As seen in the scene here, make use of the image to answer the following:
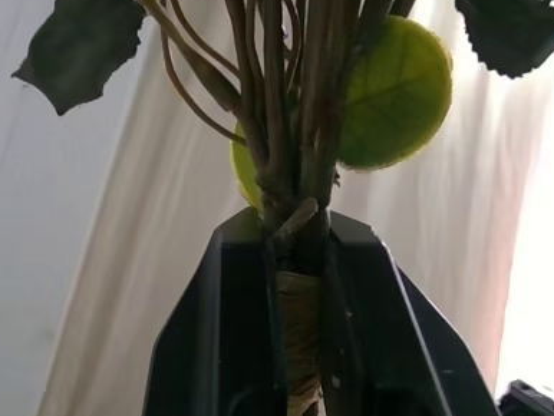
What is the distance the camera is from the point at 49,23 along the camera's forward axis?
0.111 metres

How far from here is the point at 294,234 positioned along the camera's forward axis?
9.1 cm

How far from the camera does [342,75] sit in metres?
0.091

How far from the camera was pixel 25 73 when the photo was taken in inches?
4.36

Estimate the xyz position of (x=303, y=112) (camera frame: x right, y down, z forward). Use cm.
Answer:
(0.4, -1.5, 9.1)

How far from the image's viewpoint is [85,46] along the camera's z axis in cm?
11.3

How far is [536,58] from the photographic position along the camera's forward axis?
0.096m

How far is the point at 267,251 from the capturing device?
8.7cm

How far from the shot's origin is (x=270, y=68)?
93 mm

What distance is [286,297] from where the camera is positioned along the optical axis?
8.8 centimetres

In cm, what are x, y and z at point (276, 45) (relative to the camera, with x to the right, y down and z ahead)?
(0.0, -2.7, 9.3)

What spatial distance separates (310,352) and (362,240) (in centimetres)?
1.9

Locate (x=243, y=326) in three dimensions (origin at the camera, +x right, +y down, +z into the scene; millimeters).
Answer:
(-4, 14, 69)

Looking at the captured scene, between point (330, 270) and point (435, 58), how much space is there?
51 mm

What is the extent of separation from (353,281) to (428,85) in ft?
0.159
